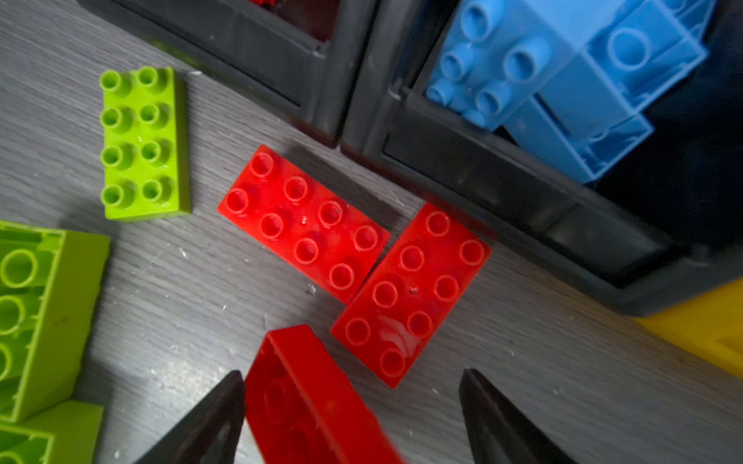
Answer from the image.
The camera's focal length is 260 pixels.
Mirror the photo across its vertical centre line. From the red block located at x=277, y=203, which way is the small red studded plastic brick located at x=396, y=313 now, right or left?
left
If the wrist camera were aimed at the small red studded plastic brick located at x=396, y=313, which way should it pan to aim at the red block located at x=277, y=203, left or right?
left
